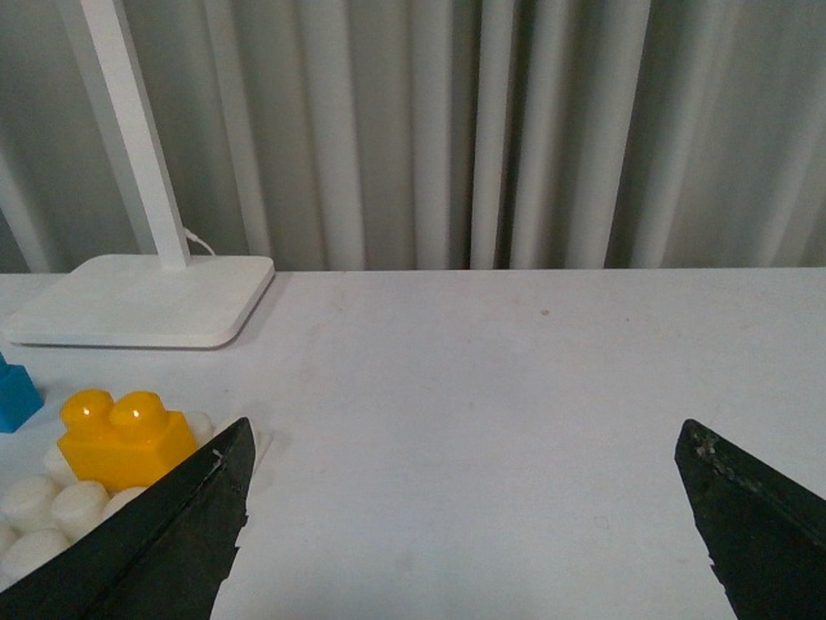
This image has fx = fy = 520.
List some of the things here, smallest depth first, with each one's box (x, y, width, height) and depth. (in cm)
- yellow toy brick: [57, 389, 139, 102]; 26.2 cm
- blue toy brick: [0, 354, 44, 79]; 35.9 cm
- white desk lamp: [3, 0, 271, 347]; 48.2 cm

